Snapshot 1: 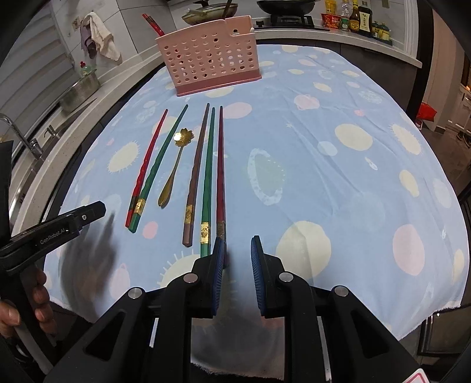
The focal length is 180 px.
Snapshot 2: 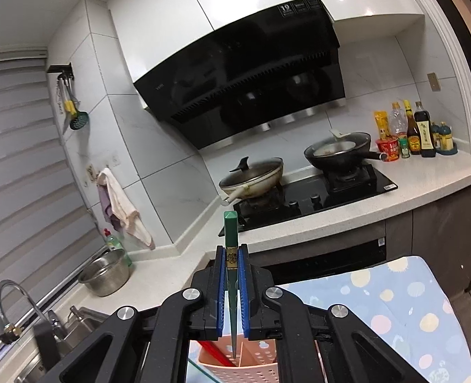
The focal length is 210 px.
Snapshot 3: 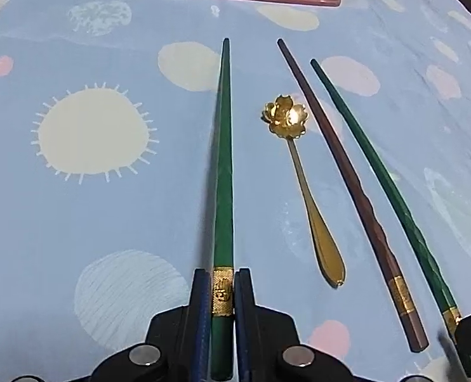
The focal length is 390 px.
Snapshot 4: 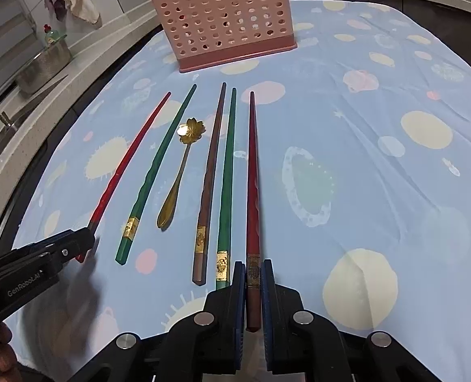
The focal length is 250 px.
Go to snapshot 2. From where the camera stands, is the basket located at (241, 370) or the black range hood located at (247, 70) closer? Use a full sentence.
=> Of the basket located at (241, 370) and the black range hood located at (247, 70), nearest the camera position is the basket.
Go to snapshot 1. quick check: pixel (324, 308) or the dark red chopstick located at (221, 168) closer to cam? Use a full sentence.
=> When pixel (324, 308) and the dark red chopstick located at (221, 168) are compared by distance to the camera, the closer is pixel (324, 308).
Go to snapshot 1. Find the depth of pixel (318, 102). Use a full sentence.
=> Relative to the camera, pixel (318, 102) sits at a depth of 23.6 cm.
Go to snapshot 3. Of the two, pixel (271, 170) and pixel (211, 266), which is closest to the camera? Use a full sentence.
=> Weighing pixel (271, 170) against pixel (211, 266) for camera distance, the nearer is pixel (211, 266).
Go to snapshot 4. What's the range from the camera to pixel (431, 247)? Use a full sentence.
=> Pixel (431, 247) has a depth from the camera of 11.9 cm.
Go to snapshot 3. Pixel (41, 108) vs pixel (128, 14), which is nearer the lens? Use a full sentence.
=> Of pixel (41, 108) and pixel (128, 14), the lower depth value goes to pixel (41, 108).
